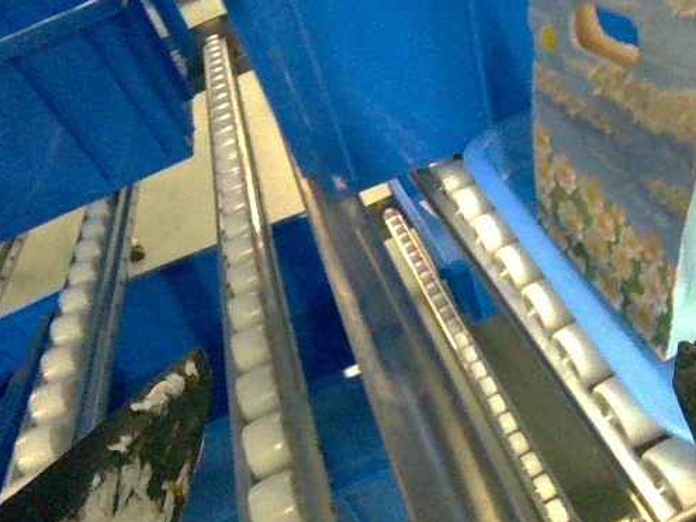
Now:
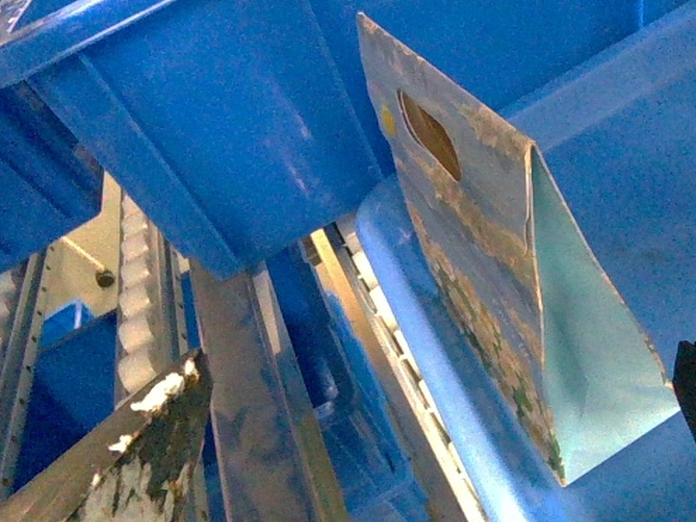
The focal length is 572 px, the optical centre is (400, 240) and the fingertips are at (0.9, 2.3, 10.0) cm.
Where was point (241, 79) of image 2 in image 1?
[396, 13]
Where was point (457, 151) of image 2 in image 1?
[641, 35]
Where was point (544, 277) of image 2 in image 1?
out of view
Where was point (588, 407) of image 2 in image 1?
[695, 289]
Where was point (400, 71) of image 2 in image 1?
out of view
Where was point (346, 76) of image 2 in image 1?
[480, 29]
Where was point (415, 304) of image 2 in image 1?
[528, 221]
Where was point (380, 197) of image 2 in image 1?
[488, 140]
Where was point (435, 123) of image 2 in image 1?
[616, 22]
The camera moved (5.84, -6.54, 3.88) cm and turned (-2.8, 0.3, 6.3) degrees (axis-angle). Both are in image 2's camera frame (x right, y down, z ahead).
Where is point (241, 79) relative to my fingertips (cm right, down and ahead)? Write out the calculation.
In image 1: (396, 13)
Lens distortion: small
Corrected for the turn = (396, 13) rotated by (2.8, -0.3, -6.3) degrees = (366, -18)
Disparity in x = 366 - 241 = 125 px
Pixels from centre = 366 - 400 = -34 px
Depth = (focal length * move right - pixels from centre * move ahead) / disparity = (572 * 5.84 - (-34) * 3.88) / 125 = (3340.48 - (-131.92)) / 125 = 3472.4 / 125 = 27.8 cm
Right of the camera = (x - centre x) * depth / focal length = (241 - 400) * 27.8 / 572 = -7.7 cm
Down from the camera = (y - centre y) * depth / focal length = (79 - 240) * 27.8 / 572 = -7.8 cm
Offset = (right, down, depth) - fingertips = (-7.7, -7.8, 27.8) - (0.9, 2.3, 10.0) = (-8.6, -10.1, 17.8) cm
Is that point where the fingertips would close? no
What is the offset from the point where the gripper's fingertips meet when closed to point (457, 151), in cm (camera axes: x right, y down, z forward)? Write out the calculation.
In image 1: (641, 35)
Lens distortion: small
Corrected for the turn = (641, 35) rotated by (2.8, -0.3, -6.3) degrees = (616, -22)
Disparity in y = -22 - 151 = -173 px
Pixels from centre = -22 - 240 = -262 px
Depth = (focal length * move down - pixels from centre * move ahead) / disparity = (572 * (-6.54) - (-262) * 3.88) / (-173) = (-3740.88 - (-1016.56)) / (-173) = -2724.32 / (-173) = 15.7 cm
Right of the camera = (x - centre x) * depth / focal length = (457 - 400) * 15.7 / 572 = 1.6 cm
Down from the camera = (y - centre y) * depth / focal length = (151 - 240) * 15.7 / 572 = -2.4 cm
Offset = (right, down, depth) - fingertips = (1.6, -2.4, 15.7) - (0.9, 2.3, 10.0) = (0.7, -4.7, 5.7) cm
Is that point where the fingertips would close? no
